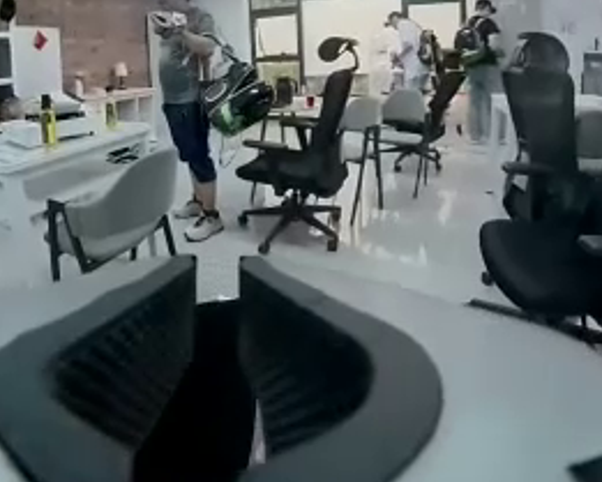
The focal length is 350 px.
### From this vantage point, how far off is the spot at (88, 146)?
Its depth is about 1.136m.

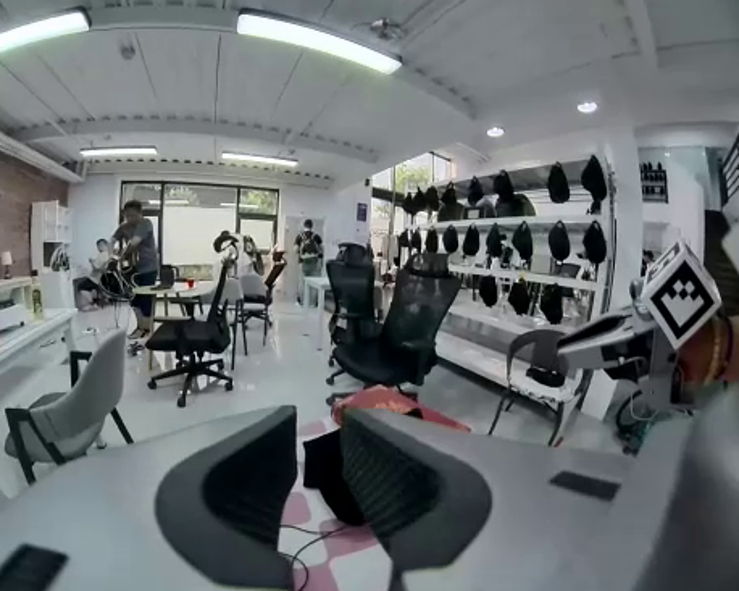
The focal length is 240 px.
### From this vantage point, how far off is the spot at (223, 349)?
Its depth is about 1.487m.

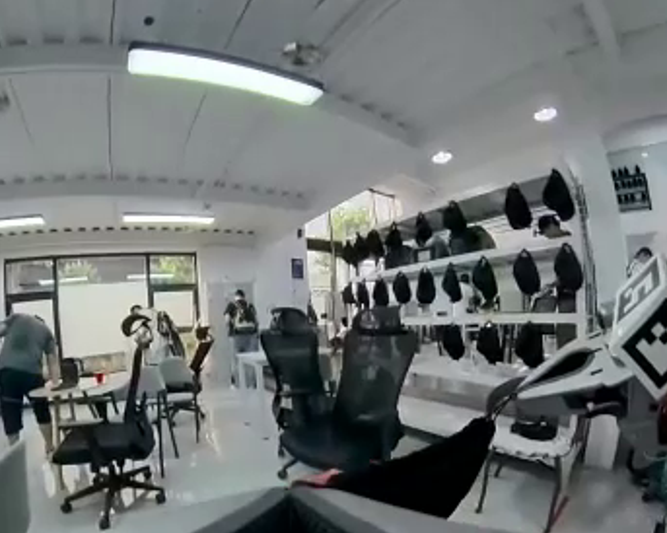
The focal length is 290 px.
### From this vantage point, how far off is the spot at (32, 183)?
Its depth is about 2.242m.

